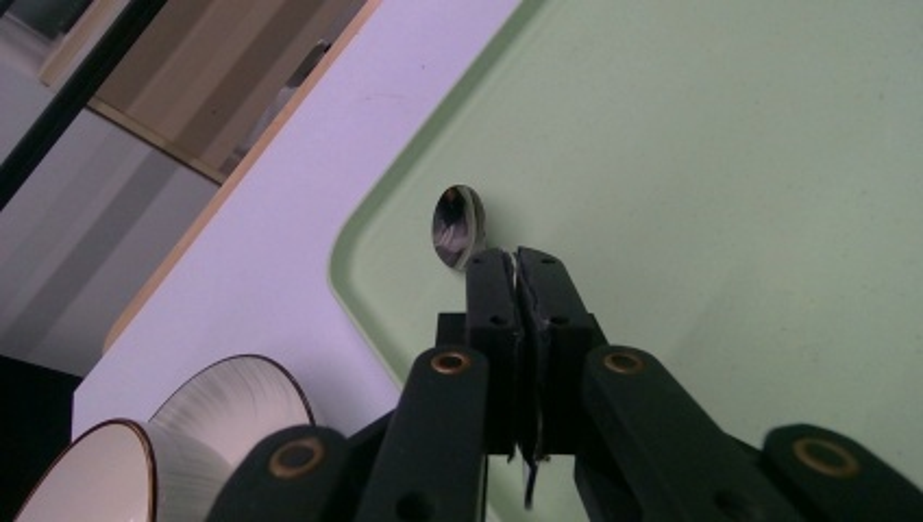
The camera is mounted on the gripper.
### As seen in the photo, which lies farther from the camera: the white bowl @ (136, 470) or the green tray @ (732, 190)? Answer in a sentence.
It would be the white bowl.

